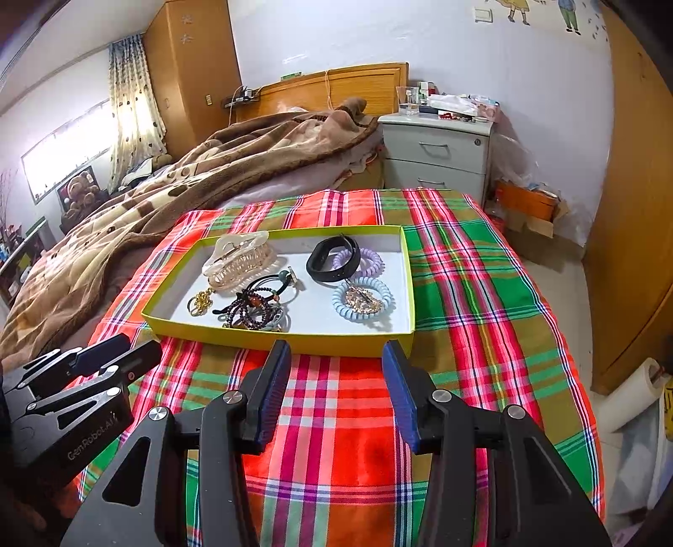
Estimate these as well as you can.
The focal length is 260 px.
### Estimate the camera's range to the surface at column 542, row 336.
18.1 cm

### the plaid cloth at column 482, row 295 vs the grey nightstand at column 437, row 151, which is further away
the grey nightstand

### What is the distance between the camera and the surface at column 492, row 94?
79.6 cm

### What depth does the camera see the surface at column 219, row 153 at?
102.6 cm

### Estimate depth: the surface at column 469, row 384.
17.1 cm

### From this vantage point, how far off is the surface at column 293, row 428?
16.6 cm

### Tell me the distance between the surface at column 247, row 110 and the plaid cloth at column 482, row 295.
212.6 cm

